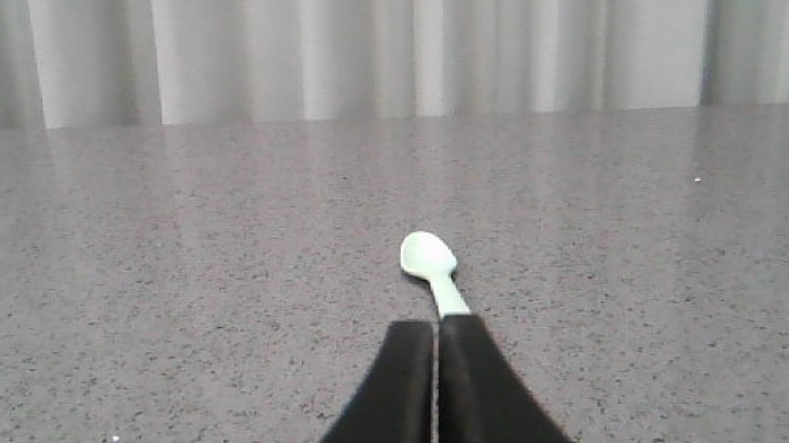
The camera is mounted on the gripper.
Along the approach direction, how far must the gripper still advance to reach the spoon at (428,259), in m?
0.295 metres.
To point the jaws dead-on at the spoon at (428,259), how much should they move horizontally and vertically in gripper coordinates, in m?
Right 0.003 metres; down 0.139 metres.
